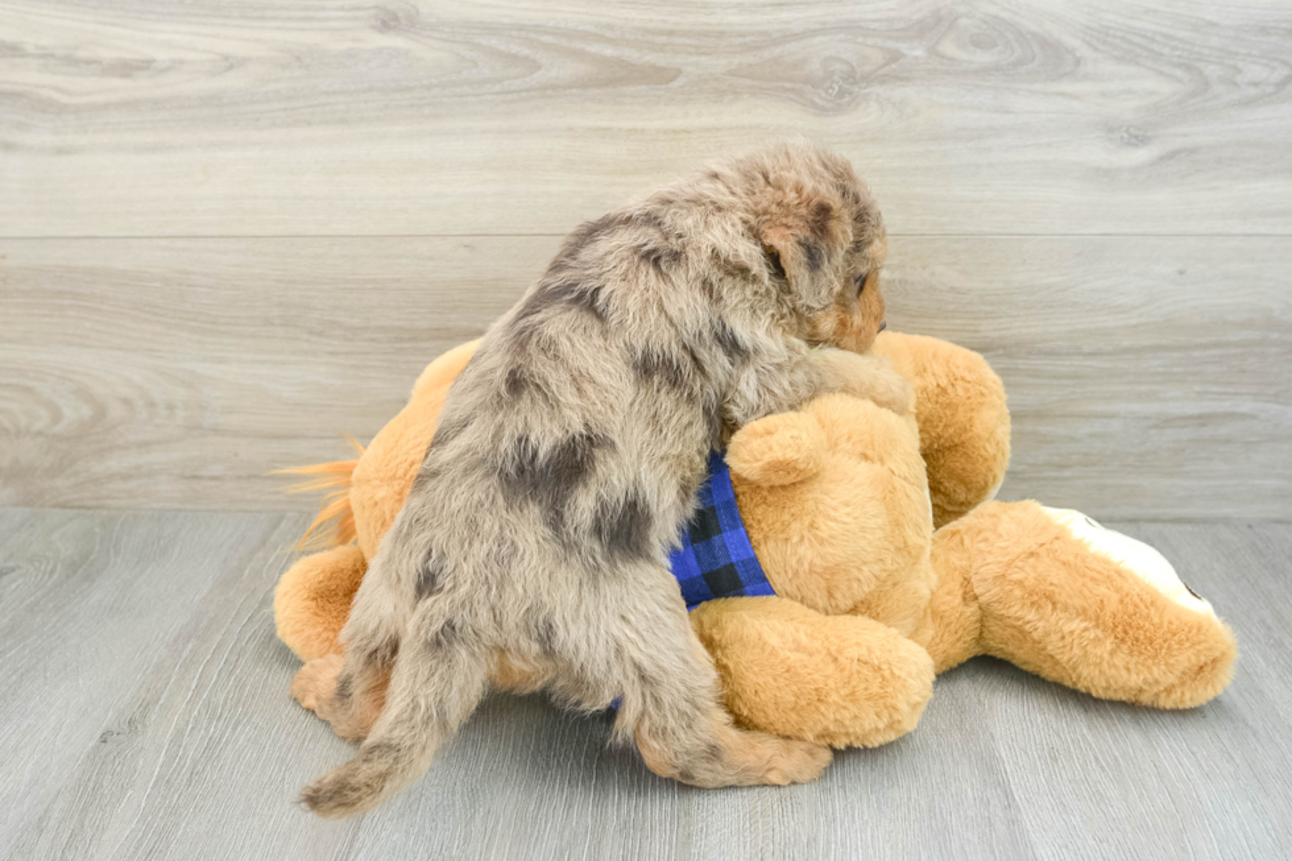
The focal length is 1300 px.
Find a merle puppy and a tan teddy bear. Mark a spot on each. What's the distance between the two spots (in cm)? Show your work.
Merle puppy: at (611, 471), depth ≈ 57.2 cm
Tan teddy bear: at (848, 563), depth ≈ 60.6 cm
Offset across the image ≈ 11.9 cm
Depth offset = 60.6 - 57.2 = 3.4 cm
Total distance = √(offset across the image² + depth offset²) = √(11.9² + 3.4²) = 12.4 cm
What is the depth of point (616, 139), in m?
0.77
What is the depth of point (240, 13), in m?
0.77
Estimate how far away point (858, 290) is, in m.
0.65
